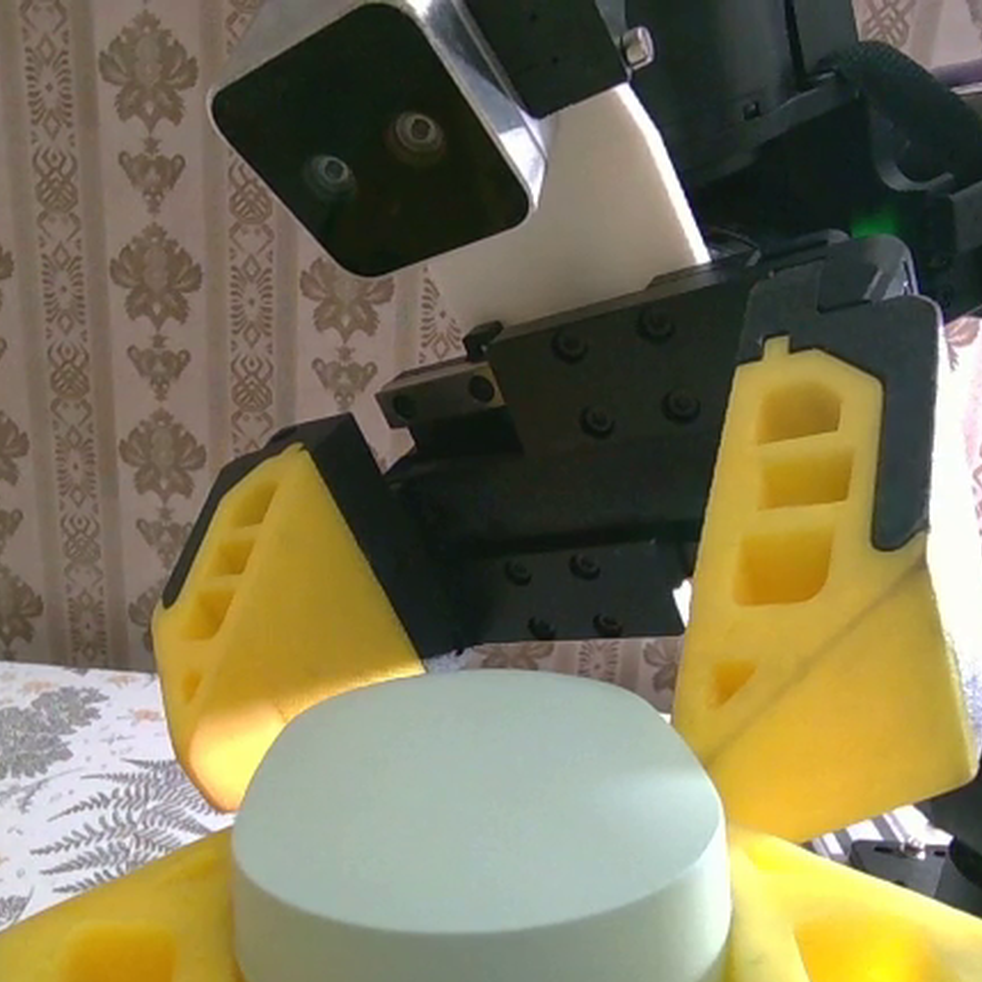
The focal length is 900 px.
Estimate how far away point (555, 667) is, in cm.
72.9
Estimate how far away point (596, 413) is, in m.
0.16
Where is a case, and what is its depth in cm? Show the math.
Position in the image: (481, 850)
Edge pixels: (234, 884), (729, 884)
Size in the image = 729 - 234 = 495 px
Physical size ≈ 3.5 cm
Depth = focal length · physical size / size in the image = 900 · 3.5 / 495 = 6.4 cm
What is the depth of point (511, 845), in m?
0.06
